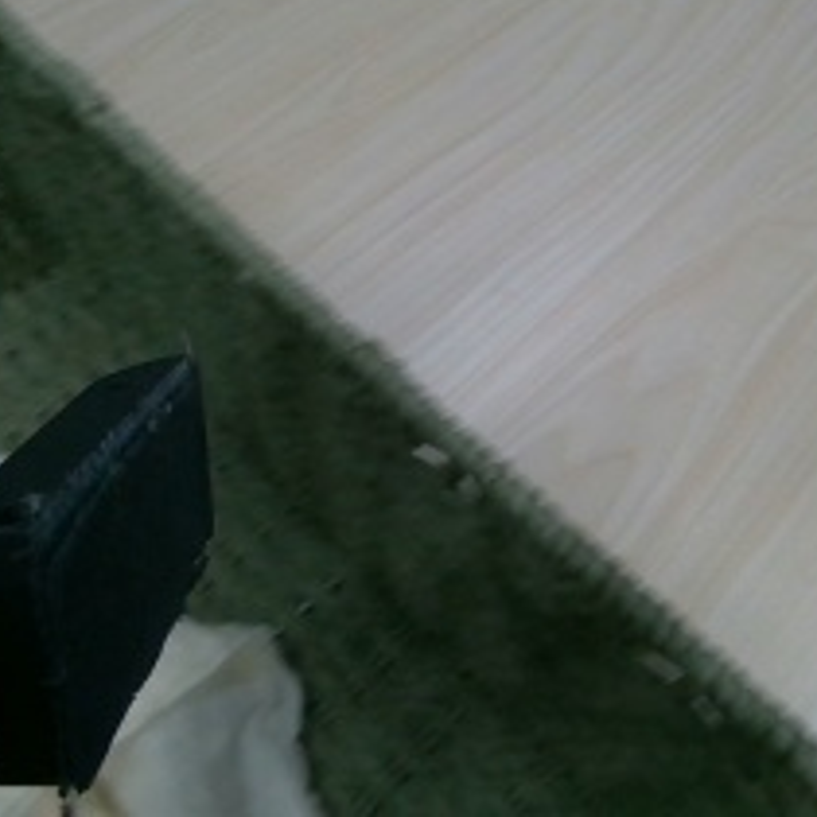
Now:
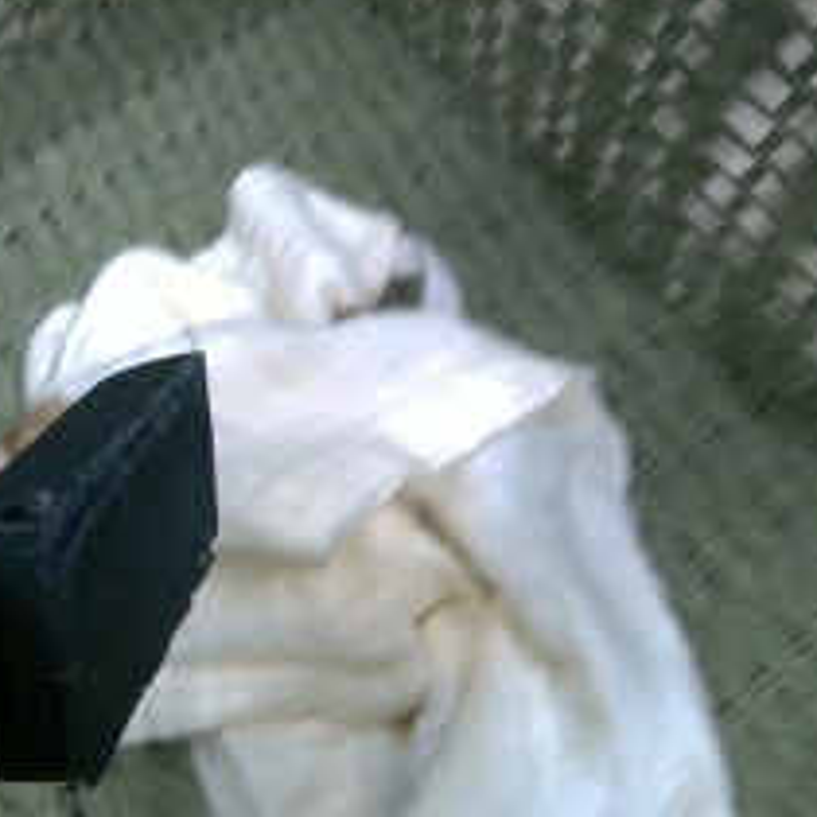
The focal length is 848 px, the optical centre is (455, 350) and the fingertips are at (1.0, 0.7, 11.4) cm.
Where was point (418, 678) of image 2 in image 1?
out of view
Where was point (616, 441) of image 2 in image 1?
[291, 691]
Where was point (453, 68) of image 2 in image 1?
[162, 345]
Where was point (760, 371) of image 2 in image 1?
[415, 614]
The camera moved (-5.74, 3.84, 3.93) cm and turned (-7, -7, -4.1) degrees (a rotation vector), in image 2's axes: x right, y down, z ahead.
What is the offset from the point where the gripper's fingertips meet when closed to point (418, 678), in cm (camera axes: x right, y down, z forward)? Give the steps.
In image 1: out of view, so can't triangulate
Estimated depth ~ 16.7 cm
Right of the camera = (x - centre x) * depth / focal length = (418 - 455) * 16.7 / 848 = -0.7 cm
Down from the camera = (y - centre y) * depth / focal length = (678 - 350) * 16.7 / 848 = 6.5 cm
Offset = (right, down, depth) - fingertips = (-0.7, 6.5, 16.7) - (1.0, 0.7, 11.4) = (-1.7, 5.8, 5.3) cm
Between the fingers? no
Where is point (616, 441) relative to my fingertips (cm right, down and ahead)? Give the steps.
In image 1: (291, 691)
Lens distortion: small
With the camera's turn undone = (291, 691) rotated by (7, 7, 4.1) degrees = (382, 563)
Parallax in x = 382 - 616 = -234 px
Pixels from centre = 382 - 455 = -73 px
Depth = (focal length * move right - pixels from centre * move ahead) / parallax = (848 * (-5.74) - (-73) * 3.93) / (-234) = (-4867.52 - (-286.89)) / (-234) = -4580.63 / (-234) = 19.6 cm
Right of the camera = (x - centre x) * depth / focal length = (616 - 455) * 19.6 / 848 = 3.7 cm
Down from the camera = (y - centre y) * depth / focal length = (441 - 350) * 19.6 / 848 = 2.1 cm
Offset = (right, down, depth) - fingertips = (3.7, 2.1, 19.6) - (1.0, 0.7, 11.4) = (2.7, 1.4, 8.2) cm
Between the fingers? no
